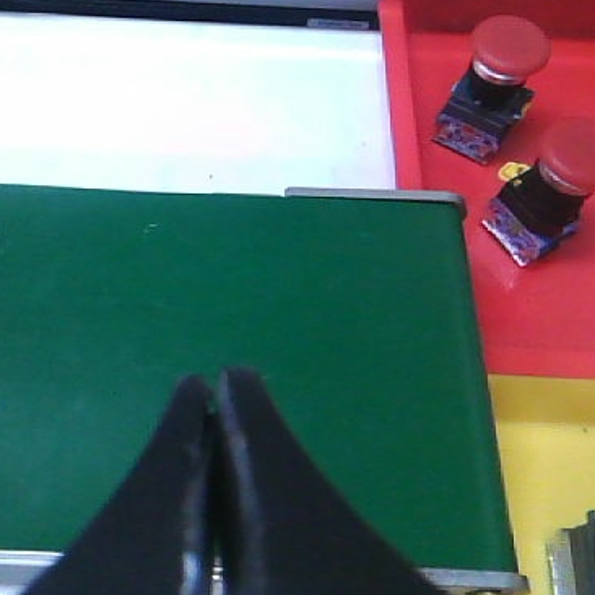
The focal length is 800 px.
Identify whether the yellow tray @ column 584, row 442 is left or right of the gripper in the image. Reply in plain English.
In the photo, the yellow tray is found to the right of the gripper.

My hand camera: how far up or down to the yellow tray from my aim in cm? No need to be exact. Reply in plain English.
Looking through the wrist camera, the vertical separation between the gripper's forward line and the yellow tray is 15 cm down.

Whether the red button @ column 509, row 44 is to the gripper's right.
yes

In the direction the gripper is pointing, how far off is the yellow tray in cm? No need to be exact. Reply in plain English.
Along where the gripper points, the separation between its tips and the yellow tray is 21 cm.

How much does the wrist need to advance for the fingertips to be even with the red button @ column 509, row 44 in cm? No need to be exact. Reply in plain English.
The gripper's remaining advance to be level with the red button @ column 509, row 44 is 29 cm.

